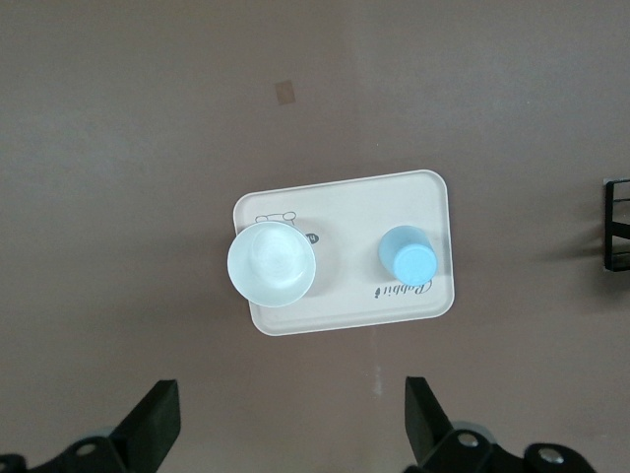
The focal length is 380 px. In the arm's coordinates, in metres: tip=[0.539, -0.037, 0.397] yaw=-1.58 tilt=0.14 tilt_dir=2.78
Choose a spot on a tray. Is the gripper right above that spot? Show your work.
Tray: at (345, 217)
Going straight down, the gripper lands at: (324, 222)
Offset right in the picture ≈ 0.031 m
Offset up in the picture ≈ 0.007 m
Picture right, in the arm's axes = (cos(yaw), sin(yaw)) = (cos(-1.58), sin(-1.58)) = (-0.009, -1.000)
Picture up, in the arm's axes = (-sin(yaw), cos(yaw)) = (1.000, -0.009)
Move = offset right * picture right + offset up * picture up = 0.031 * (-0.009, -1.000) + 0.007 * (1.000, -0.009) = (0.007, -0.031) m
Goal = tip + move = (0.539, -0.037) + (0.007, -0.031) = (0.546, -0.068) m
Distance to move = sqrt(0.007^2 + (-0.031)^2) = 0.032 m
Lined up (within 0.02 m)? 0.032 >= 0.02, so no
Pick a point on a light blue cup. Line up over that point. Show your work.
Light blue cup: at (406, 250)
Going straight down, the gripper lands at: (324, 222)
Offset right in the picture ≈ 0.103 m
Offset up in the picture ≈ -0.021 m
Picture right, in the arm's axes = (cos(yaw), sin(yaw)) = (cos(-1.58), sin(-1.58)) = (-0.009, -1.000)
Picture up, in the arm's axes = (-sin(yaw), cos(yaw)) = (1.000, -0.009)
Move = offset right * picture right + offset up * picture up = 0.103 * (-0.009, -1.000) + (-0.021) * (1.000, -0.009) = (-0.022, -0.103) m
Goal = tip + move = (0.539, -0.037) + (-0.022, -0.103) = (0.517, -0.140) m
Distance to move = sqrt((-0.022)^2 + (-0.103)^2) = 0.105 m
Lined up before the move (within 0.02 m)? 0.105 >= 0.02, so no
